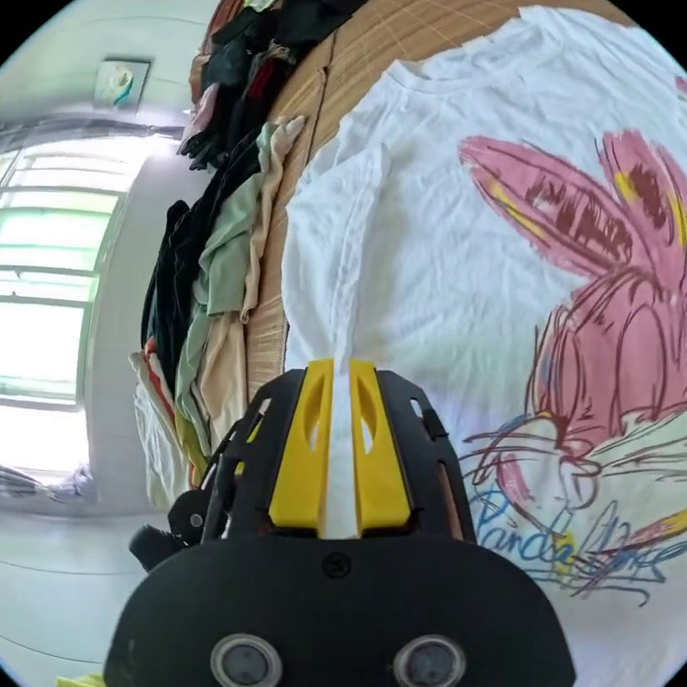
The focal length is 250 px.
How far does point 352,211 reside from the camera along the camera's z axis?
218 mm

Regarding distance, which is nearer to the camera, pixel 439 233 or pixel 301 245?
pixel 439 233

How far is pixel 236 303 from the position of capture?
39.8 cm

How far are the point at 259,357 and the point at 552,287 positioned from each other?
346mm

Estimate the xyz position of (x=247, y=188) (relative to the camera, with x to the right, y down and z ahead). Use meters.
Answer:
(-0.170, -0.284, 0.397)

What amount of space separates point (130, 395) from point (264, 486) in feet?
5.404

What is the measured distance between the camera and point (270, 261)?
378 millimetres

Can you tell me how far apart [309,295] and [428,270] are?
118mm

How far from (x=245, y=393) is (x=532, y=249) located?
1.295 feet

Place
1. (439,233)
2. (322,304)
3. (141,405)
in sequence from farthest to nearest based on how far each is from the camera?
(141,405), (322,304), (439,233)

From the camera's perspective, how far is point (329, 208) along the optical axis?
0.781 feet

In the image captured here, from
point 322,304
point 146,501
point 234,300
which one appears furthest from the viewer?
point 146,501

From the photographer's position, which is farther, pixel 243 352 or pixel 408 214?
pixel 243 352

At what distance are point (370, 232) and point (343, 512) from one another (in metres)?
0.236

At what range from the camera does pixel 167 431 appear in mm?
452

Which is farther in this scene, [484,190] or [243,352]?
[243,352]

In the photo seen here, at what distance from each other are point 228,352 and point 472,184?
418mm

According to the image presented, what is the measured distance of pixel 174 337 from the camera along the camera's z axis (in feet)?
1.430

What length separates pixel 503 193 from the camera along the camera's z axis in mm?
124

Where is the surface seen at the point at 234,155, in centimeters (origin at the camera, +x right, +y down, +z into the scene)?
(-24.6, -44.1, 47.2)

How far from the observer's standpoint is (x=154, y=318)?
1.461 ft

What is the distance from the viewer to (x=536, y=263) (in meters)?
0.110

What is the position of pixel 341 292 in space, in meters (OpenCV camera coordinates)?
(-0.002, -0.043, 0.210)
